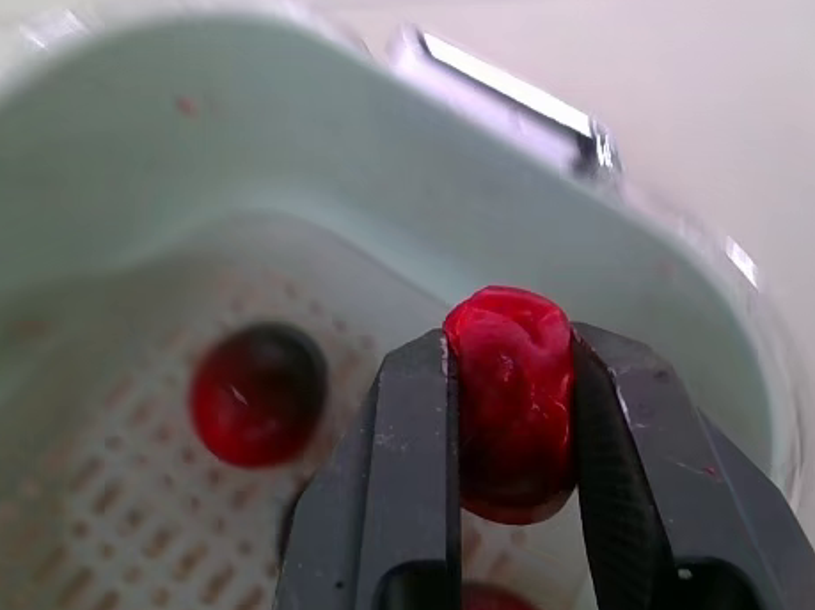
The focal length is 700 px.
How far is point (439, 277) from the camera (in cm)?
18.3
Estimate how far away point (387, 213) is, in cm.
17.9
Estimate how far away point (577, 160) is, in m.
0.130
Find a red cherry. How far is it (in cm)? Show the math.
Location: (242, 421)
Opposite edges: (194, 378), (320, 410)
Apparent span = √((320 - 194)² + (410 - 378)²) = 130 px
Real span ≈ 3.2 cm
Distance = focal length × real span / apparent span = 700 × 3.2 / 130 = 17.2 cm
